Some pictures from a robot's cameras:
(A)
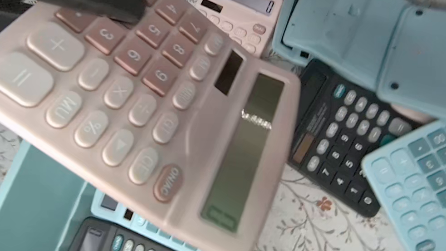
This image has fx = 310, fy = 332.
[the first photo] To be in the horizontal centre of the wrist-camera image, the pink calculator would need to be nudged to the right.
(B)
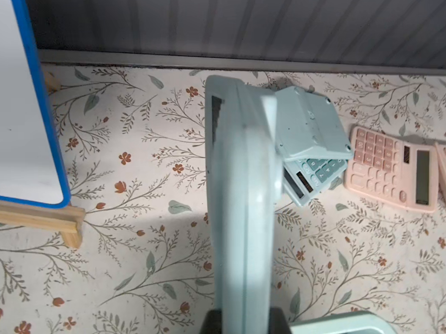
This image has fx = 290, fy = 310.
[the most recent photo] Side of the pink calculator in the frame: right.
